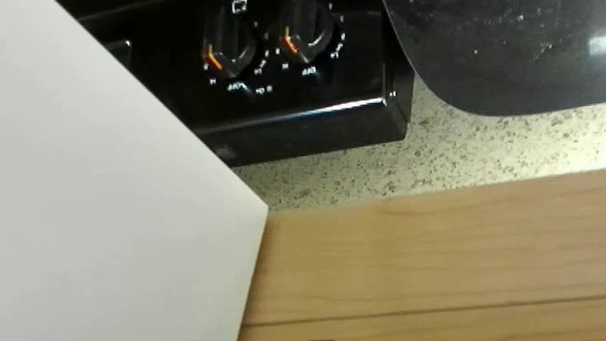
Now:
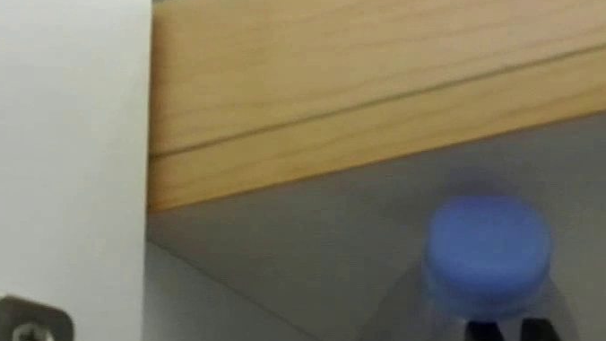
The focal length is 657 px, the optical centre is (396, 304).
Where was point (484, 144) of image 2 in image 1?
out of view
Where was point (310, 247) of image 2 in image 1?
out of view
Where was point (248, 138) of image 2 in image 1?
[315, 323]
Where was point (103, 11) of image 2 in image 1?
[231, 222]
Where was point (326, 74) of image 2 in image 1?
[380, 285]
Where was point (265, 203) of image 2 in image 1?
out of view
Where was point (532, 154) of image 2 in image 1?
out of view
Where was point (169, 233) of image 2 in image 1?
out of view
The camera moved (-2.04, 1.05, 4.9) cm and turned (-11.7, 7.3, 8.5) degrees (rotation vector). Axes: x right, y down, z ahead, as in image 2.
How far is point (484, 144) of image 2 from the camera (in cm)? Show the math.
In image 1: out of view, so can't triangulate
Depth by eye ≈ 15.8 cm
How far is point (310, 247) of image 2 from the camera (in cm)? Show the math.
In image 1: out of view, so can't triangulate
Depth by eye ≈ 20.4 cm
